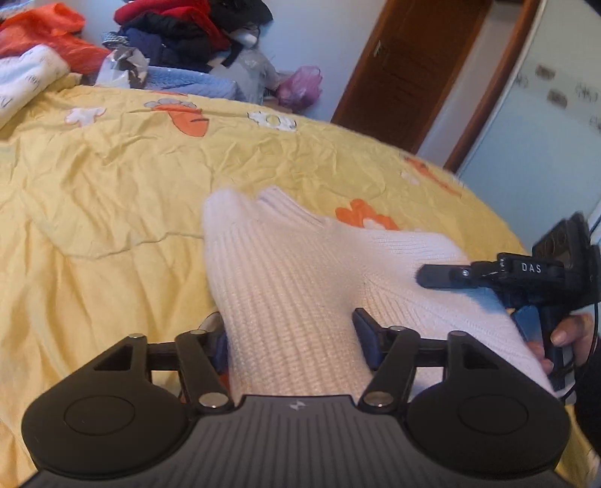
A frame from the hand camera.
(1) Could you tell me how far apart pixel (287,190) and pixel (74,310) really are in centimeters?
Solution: Just about 24.9 centimetres.
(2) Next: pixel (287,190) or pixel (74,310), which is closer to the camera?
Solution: It's pixel (74,310).
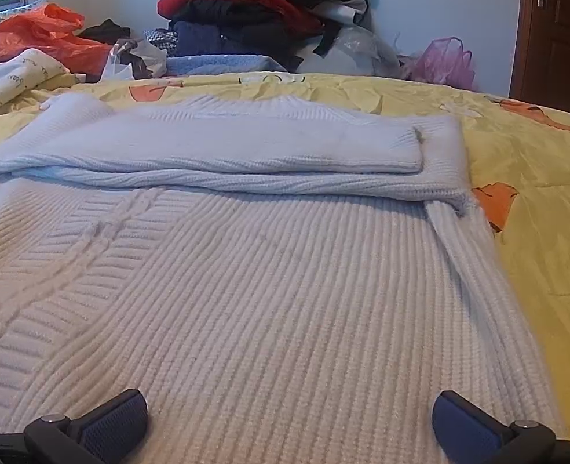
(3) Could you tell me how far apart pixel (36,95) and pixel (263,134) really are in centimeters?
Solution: Just about 55.2 centimetres.
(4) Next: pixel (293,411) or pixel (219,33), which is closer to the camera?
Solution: It's pixel (293,411).
